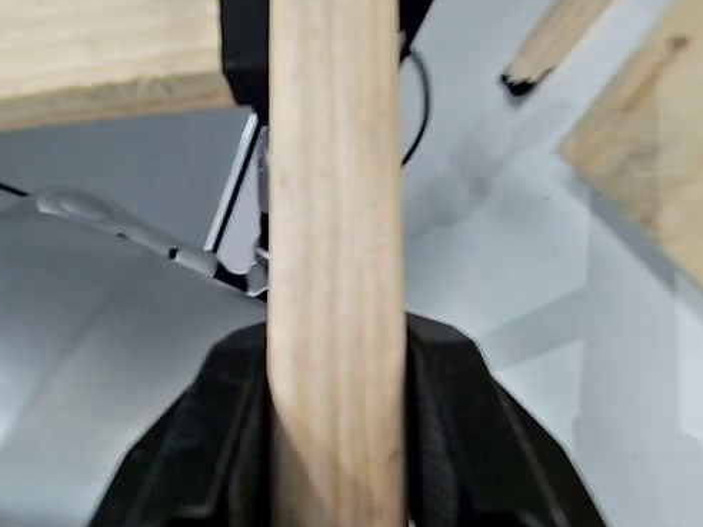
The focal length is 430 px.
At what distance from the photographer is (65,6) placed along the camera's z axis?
10.5 centimetres

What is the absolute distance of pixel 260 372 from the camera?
0.070 m

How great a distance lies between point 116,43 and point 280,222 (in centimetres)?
6.4

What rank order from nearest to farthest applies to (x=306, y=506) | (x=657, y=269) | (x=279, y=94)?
1. (x=306, y=506)
2. (x=279, y=94)
3. (x=657, y=269)

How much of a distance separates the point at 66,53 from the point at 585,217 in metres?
0.247

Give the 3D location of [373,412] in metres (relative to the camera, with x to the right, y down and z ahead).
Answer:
(0.004, 0.024, 0.068)

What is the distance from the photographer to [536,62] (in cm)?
34.0

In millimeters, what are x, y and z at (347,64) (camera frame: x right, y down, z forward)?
(-1, -37, 86)

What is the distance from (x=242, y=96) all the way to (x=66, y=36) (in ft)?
0.141

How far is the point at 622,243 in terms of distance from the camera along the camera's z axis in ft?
0.727

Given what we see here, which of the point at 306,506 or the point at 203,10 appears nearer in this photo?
the point at 306,506

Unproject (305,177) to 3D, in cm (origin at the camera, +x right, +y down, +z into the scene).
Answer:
(-0.9, -1.5, 8.1)

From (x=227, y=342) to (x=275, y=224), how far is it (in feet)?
0.076

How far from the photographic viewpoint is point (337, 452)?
6.6cm

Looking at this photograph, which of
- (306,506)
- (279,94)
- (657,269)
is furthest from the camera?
(657,269)

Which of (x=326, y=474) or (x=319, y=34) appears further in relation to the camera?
(x=319, y=34)

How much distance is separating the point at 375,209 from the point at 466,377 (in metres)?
0.034

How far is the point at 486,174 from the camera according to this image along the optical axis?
368mm

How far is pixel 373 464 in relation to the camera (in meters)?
0.066

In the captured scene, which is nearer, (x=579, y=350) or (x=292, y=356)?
(x=292, y=356)

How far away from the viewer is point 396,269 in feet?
0.254

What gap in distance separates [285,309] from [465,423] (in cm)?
3.4

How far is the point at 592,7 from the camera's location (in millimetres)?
315
